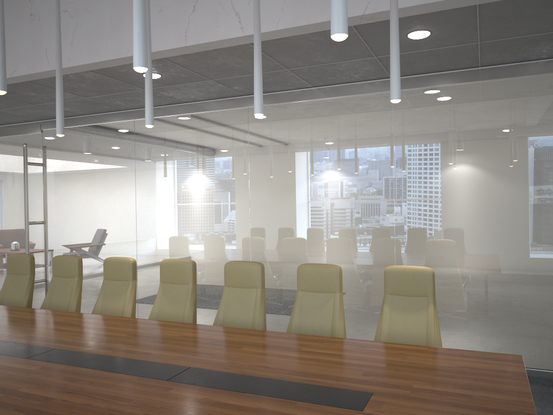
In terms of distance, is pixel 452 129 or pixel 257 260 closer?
pixel 452 129

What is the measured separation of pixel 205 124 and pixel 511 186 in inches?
163

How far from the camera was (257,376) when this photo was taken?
299 cm

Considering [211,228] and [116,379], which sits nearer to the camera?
[116,379]

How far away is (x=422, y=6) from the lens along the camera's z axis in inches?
147

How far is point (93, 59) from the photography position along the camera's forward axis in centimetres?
501

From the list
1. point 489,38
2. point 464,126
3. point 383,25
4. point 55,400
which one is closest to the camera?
point 55,400

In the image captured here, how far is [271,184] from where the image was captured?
659cm

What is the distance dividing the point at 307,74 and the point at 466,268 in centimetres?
295

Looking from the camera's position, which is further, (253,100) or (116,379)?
(253,100)

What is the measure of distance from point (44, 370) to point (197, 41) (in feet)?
10.0

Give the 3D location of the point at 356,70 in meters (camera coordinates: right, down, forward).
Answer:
(0.93, -1.58, 5.53)

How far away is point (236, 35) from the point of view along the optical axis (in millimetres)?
4336

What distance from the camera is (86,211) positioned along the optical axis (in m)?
7.93

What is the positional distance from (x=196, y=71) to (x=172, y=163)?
6.97ft

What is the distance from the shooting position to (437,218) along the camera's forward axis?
5.73 meters

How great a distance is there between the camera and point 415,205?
583cm

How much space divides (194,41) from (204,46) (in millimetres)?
111

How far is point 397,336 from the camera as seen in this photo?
415 centimetres

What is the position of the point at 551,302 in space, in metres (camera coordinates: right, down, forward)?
(3.02, 1.04, 5.26)

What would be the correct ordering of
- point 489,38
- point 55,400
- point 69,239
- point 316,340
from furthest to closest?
point 69,239 > point 489,38 > point 316,340 > point 55,400

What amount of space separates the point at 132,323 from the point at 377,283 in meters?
3.05

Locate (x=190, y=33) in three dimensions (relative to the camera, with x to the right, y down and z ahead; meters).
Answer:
(-0.81, -1.65, 4.53)
